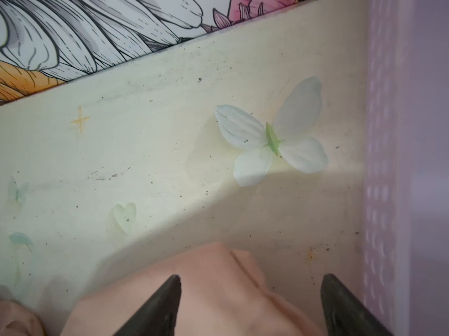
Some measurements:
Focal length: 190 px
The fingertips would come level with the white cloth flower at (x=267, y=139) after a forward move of 116 mm.
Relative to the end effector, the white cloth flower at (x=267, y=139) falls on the right.
